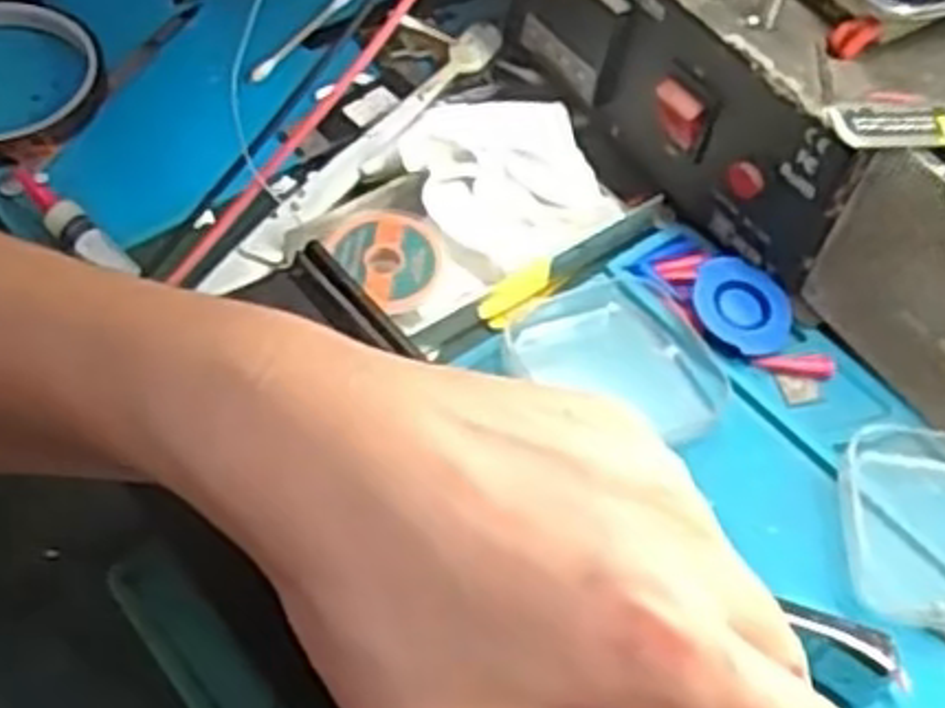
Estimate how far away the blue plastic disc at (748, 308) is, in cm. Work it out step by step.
Edges: (743, 261), (743, 358)
Real span ≈ 3.4 cm
Span in pixels = 358 − 261 = 97 px
Focal length ≈ 1310 px
Depth = focal length × real span / span in pixels = 1310 × 3.4 / 97 = 45.9 cm
